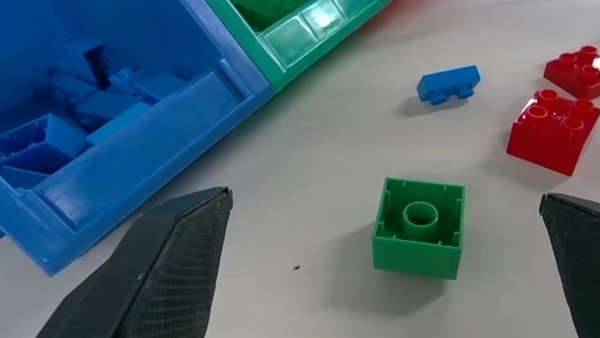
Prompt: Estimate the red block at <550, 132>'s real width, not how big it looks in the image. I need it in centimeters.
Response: Maybe 3.2cm.

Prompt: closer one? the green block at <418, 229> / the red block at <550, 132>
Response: The green block sits closer.

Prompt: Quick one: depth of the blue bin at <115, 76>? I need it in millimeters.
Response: Close to 262mm.

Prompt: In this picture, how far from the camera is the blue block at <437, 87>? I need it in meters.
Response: Roughly 0.251m from the viewpoint.

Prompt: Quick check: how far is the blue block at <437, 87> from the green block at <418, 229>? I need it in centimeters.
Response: Estimated: 10.7cm.

